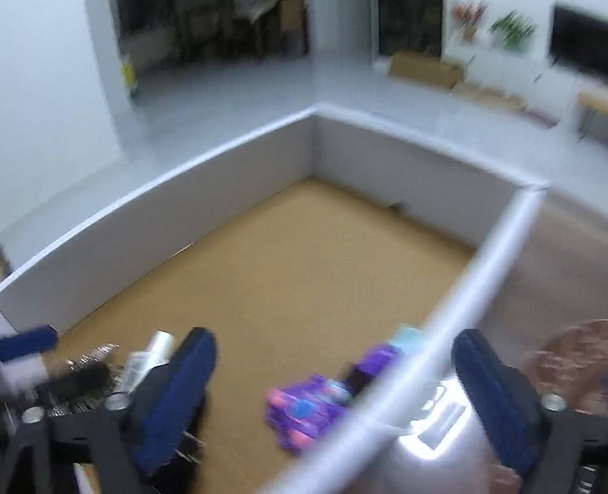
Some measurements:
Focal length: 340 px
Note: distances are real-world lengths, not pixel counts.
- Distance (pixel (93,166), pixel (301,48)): 309.2 centimeters
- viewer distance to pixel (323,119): 41.4 centimeters
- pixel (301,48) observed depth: 365.0 centimeters
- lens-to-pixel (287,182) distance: 43.2 centimeters
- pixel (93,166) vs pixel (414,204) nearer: pixel (414,204)
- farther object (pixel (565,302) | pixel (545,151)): pixel (545,151)
